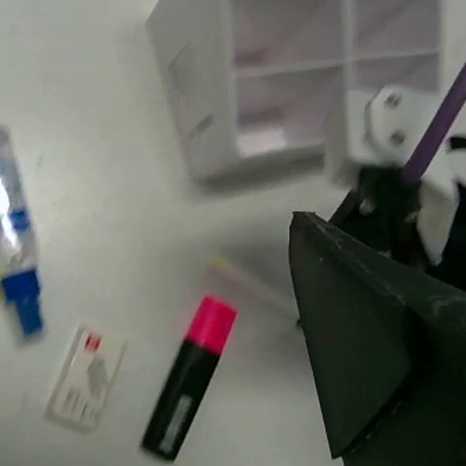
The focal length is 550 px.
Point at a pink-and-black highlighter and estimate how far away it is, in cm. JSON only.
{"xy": [185, 379], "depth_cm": 35.3}
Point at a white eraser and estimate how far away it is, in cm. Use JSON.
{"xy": [84, 376], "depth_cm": 33.0}
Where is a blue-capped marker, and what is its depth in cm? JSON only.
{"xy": [4, 226], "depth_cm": 32.8}
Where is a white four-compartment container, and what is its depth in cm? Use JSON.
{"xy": [303, 31], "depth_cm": 40.3}
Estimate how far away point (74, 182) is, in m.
0.378
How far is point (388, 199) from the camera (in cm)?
23.4
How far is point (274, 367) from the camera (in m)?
0.391
